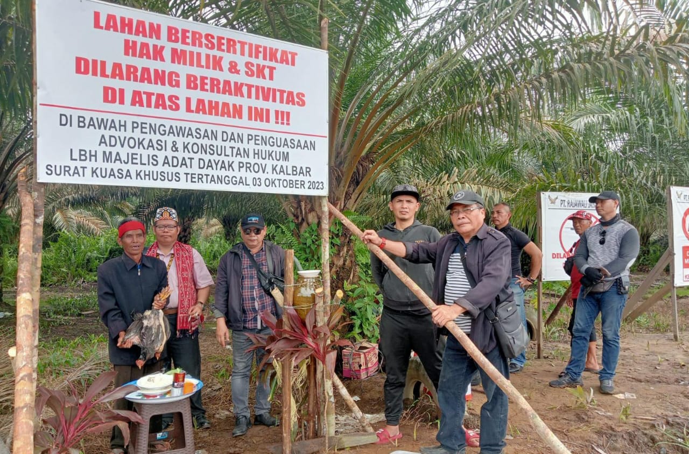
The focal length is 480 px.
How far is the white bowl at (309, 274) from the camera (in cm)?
318.0
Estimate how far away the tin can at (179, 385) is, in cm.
303.1
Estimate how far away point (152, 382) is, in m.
3.008
